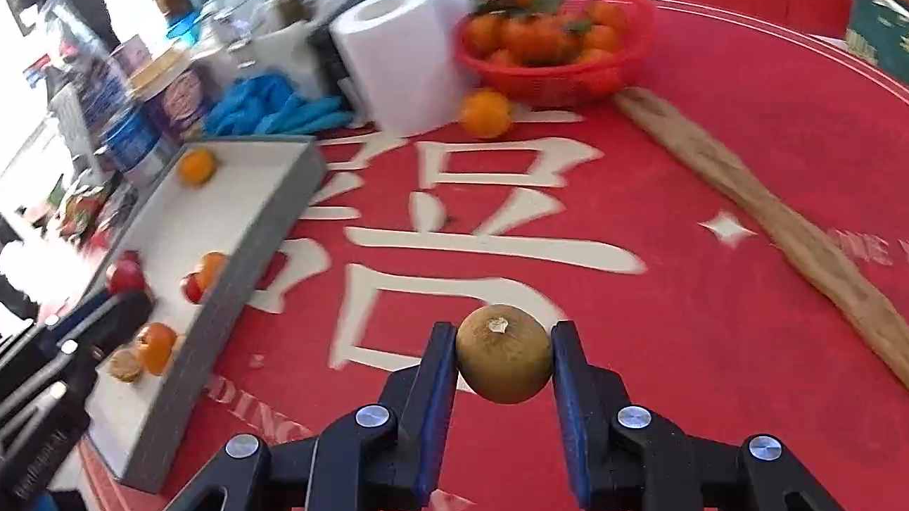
Is the orange at (x=486, y=111) less broad than 7 centimeters?
A. No
B. Yes

B

State which way the long wooden strip must move sideways for it to be horizontally centred in the photo.
A. right
B. left

B

Where the long wooden strip is the reference, is the yellow-green round fruit at (x=501, y=343) right or left of it in the photo?
A. right
B. left

B

To move the yellow-green round fruit at (x=501, y=343) onto the spot where the orange at (x=486, y=111) is, which way and how far in camera left/right, up/down and forward/back?
A. left: 1.2 centimeters / down: 10.6 centimeters / forward: 18.7 centimeters
B. left: 1.2 centimeters / up: 10.6 centimeters / forward: 18.7 centimeters

B

Tell me: is the orange at (x=486, y=111) closer to or farther from the camera than the long wooden strip?
A. farther
B. closer

A

In image coordinates, must the long wooden strip move up or down to reach the yellow-green round fruit at (x=501, y=343)?
A. up
B. down

B

